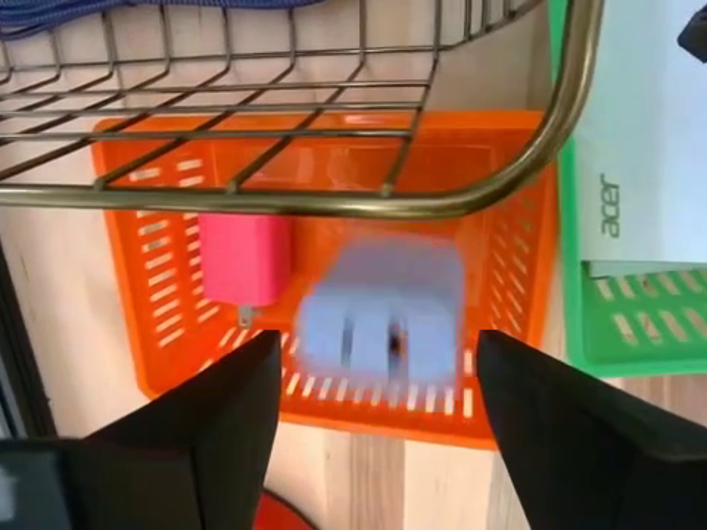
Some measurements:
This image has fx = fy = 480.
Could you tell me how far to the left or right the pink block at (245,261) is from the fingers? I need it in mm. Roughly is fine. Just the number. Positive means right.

-49

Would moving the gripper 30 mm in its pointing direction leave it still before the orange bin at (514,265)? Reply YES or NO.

YES

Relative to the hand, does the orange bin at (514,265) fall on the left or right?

right

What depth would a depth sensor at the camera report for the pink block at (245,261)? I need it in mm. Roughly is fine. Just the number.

192

